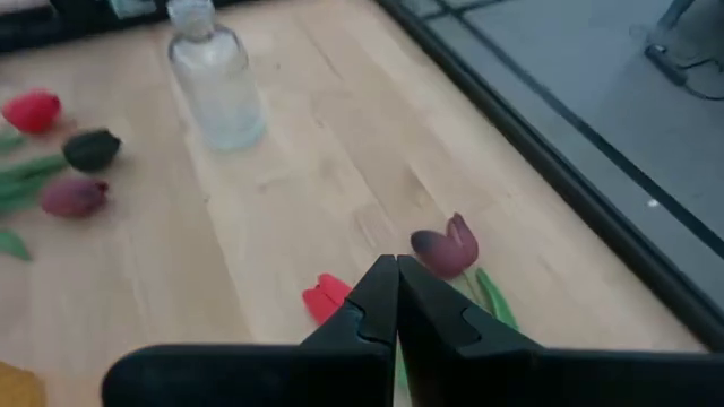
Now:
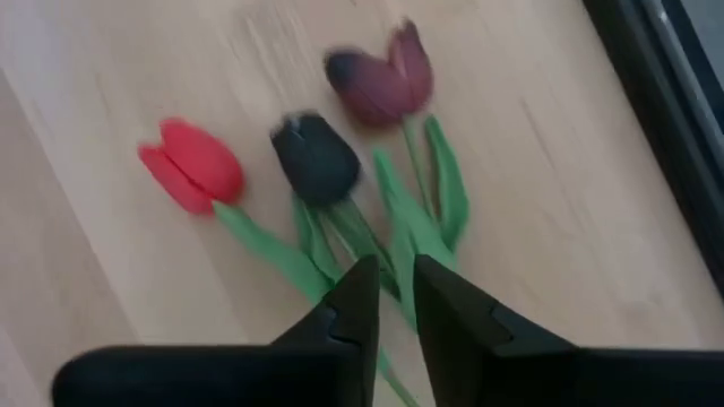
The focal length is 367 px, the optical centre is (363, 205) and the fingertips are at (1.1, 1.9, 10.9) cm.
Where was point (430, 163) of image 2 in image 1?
[483, 294]
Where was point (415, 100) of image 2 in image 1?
[469, 257]
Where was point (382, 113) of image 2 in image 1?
[450, 264]
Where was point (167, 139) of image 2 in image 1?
[323, 284]
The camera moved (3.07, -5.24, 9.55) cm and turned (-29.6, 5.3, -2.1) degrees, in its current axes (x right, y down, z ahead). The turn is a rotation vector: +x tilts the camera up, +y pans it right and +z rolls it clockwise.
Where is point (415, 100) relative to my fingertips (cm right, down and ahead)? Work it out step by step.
Match in image 1: (469, 257)
Lens distortion: small
Corrected for the turn = (469, 257) rotated by (29.6, -5.3, 2.1) degrees = (439, 65)
Parallax in y = 65 − 100 = -35 px
Pixels from centre = 65 − 205 = -140 px
Depth = (focal length × move down − pixels from centre × move ahead) / parallax = (367 × (-5.24) − (-140) × 9.55) / (-35) = (-1923.08 − (-1337)) / (-35) = -586.08 / (-35) = 16.7 cm
Right of the camera = (x − centre x) × depth / focal length = (415 − 363) × 16.7 / 367 = 2.4 cm
Down from the camera = (y − centre y) × depth / focal length = (100 − 205) × 16.7 / 367 = -4.8 cm
From the fingertips = (right, down, depth) − fingertips = (2.4, -4.8, 16.7) − (1.1, 1.9, 10.9) = (1.3, -6.7, 5.8) cm
Between the fingers? no
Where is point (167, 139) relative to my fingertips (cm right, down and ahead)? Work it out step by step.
Match in image 1: (323, 284)
Lens distortion: small
Corrected for the turn = (323, 284) rotated by (29.6, -5.3, 2.1) degrees = (287, 87)
Parallax in x = 287 − 167 = 120 px
Pixels from centre = 287 − 363 = -76 px
Depth = (focal length × move right − pixels from centre × move ahead) / parallax = (367 × 3.07 − (-76) × 9.55) / 120 = (1126.69 − (-725.8)) / 120 = 1852.49 / 120 = 15.4 cm
Right of the camera = (x − centre x) × depth / focal length = (167 − 363) × 15.4 / 367 = -8.2 cm
Down from the camera = (y − centre y) × depth / focal length = (139 − 205) × 15.4 / 367 = -2.8 cm
From the fingertips = (right, down, depth) − fingertips = (-8.2, -2.8, 15.4) − (1.1, 1.9, 10.9) = (-9.3, -4.7, 4.5) cm
Between the fingers? no
